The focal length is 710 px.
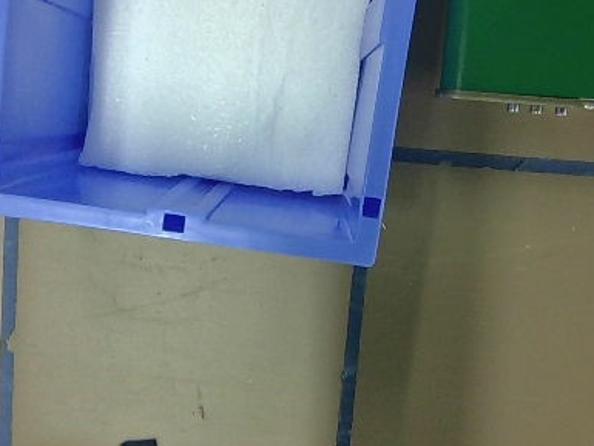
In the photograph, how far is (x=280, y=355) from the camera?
0.500 m

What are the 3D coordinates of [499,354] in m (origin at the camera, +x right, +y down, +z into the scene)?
(0.141, 0.092, 0.498)

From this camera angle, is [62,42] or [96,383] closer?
[62,42]

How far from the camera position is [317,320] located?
19.50 inches

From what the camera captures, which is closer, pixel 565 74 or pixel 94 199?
pixel 94 199

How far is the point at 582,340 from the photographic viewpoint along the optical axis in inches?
19.54

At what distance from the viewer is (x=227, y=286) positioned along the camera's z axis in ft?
1.612

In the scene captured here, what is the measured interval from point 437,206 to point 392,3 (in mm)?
177

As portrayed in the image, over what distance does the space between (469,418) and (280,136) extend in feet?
0.795

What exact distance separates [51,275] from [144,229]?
0.173 m

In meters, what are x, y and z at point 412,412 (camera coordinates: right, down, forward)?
(0.082, 0.134, 0.506)

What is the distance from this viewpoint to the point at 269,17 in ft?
1.415

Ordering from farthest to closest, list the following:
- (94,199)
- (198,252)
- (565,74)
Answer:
1. (198,252)
2. (565,74)
3. (94,199)

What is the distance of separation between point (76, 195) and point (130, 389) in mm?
186

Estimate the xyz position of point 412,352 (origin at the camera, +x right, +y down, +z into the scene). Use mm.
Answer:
(81, 90, 499)

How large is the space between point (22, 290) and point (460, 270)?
0.299 meters

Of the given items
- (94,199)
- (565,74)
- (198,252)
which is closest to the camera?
(94,199)

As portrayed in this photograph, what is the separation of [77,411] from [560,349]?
1.115 feet

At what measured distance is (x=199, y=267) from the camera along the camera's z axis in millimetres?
489

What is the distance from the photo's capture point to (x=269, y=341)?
0.498 m

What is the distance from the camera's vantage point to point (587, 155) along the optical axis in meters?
0.473

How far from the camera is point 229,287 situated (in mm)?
492

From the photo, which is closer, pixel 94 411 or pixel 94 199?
pixel 94 199
